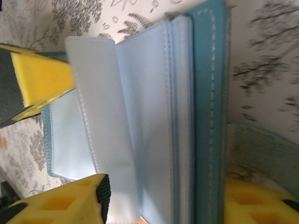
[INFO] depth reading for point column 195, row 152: 72 millimetres
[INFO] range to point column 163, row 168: 88 millimetres
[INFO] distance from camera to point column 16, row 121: 148 millimetres
